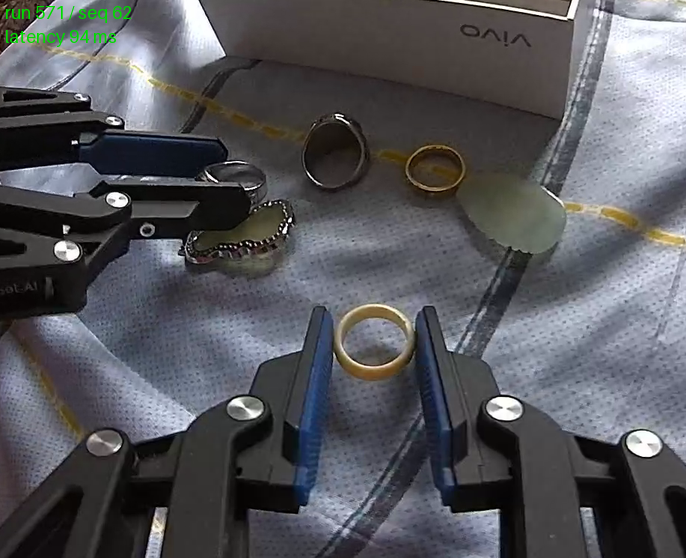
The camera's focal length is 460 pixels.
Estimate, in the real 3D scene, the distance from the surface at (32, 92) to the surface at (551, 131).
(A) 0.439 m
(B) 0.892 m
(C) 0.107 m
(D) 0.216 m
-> (D)
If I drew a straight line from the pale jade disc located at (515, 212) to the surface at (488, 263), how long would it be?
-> 0.020 m
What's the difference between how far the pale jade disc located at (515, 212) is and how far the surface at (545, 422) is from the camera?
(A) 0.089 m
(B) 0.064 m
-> (B)
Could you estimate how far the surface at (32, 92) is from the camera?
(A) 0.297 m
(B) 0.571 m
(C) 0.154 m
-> (C)
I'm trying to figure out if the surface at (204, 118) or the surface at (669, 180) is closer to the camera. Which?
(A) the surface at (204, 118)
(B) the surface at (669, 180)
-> (B)
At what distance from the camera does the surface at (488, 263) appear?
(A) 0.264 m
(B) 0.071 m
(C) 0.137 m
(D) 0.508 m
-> (C)
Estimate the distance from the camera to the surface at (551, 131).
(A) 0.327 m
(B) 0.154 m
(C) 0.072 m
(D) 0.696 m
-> (B)
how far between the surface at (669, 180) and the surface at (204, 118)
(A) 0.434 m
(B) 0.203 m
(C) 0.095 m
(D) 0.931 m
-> (B)
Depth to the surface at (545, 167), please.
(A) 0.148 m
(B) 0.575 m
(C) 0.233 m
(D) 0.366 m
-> (A)
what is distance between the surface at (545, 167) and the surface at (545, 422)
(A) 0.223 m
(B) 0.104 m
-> (B)
